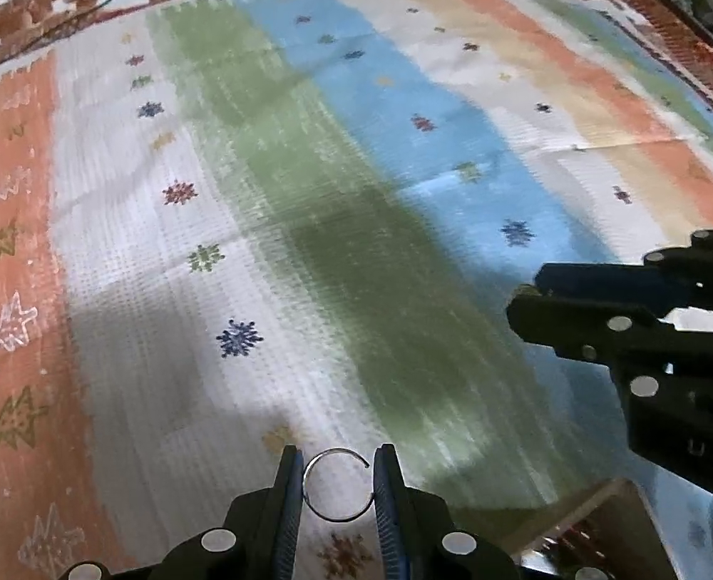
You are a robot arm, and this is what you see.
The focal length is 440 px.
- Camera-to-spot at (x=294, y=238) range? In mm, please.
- 257 mm
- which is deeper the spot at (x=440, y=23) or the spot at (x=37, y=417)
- the spot at (x=440, y=23)
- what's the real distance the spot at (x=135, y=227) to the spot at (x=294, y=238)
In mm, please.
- 102 mm
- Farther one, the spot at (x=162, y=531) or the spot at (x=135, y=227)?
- the spot at (x=135, y=227)
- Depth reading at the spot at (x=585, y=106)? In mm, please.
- 405 mm
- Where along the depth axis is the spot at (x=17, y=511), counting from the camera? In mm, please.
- 149 mm
